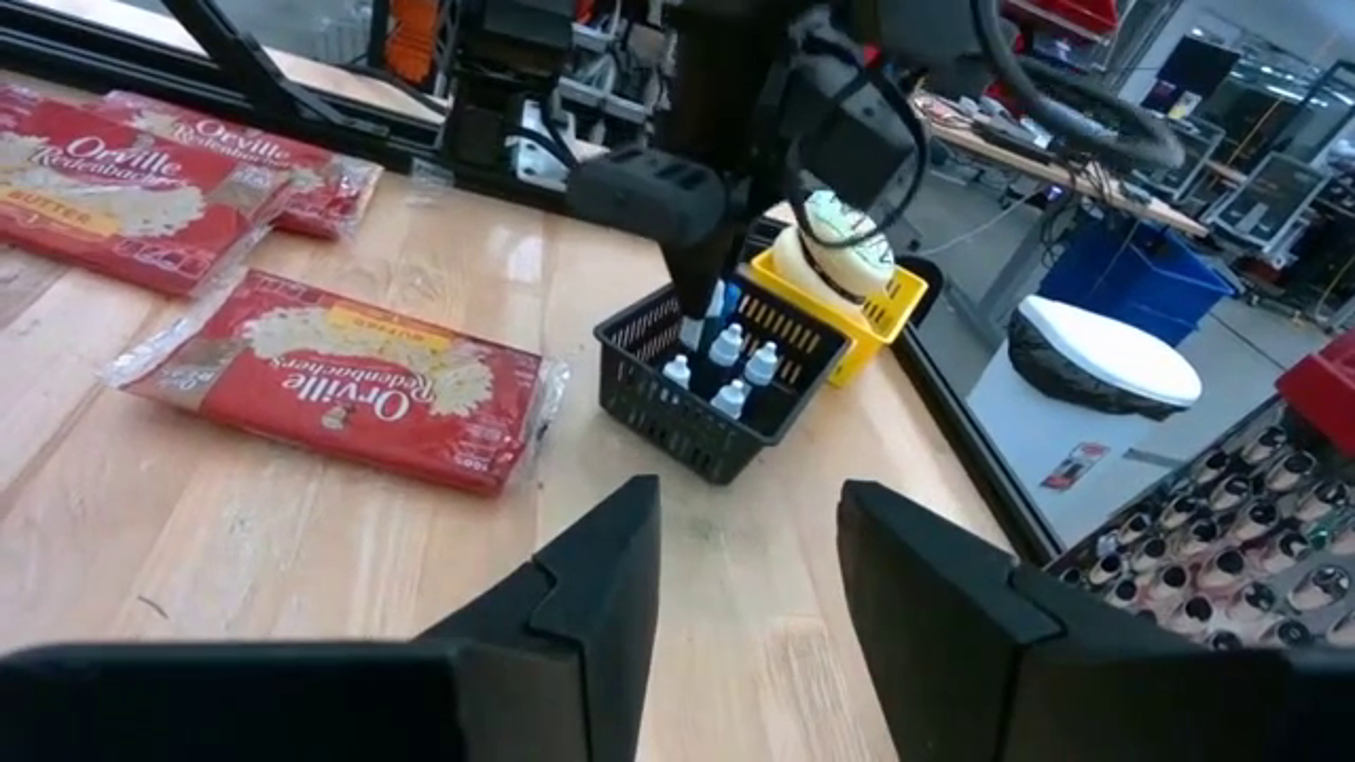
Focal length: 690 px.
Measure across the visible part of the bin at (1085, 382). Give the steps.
Actual size ~ 39.3 cm
Edge pixels: (996, 354), (1125, 450)
Apparent size = sqrt((1125 - 996)**2 + (450 - 354)**2) = 161 px
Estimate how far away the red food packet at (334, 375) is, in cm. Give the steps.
Actual size ~ 17.6 cm
Edge pixels: (172, 326), (536, 437)
Apparent size = sqrt((536 - 172)**2 + (437 - 326)**2) = 381 px
Depth = focal length * actual size / apparent size = 690 * 17.6 / 381 = 31.9 cm
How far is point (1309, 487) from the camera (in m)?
0.20
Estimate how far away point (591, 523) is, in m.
0.09
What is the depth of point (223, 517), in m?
0.26
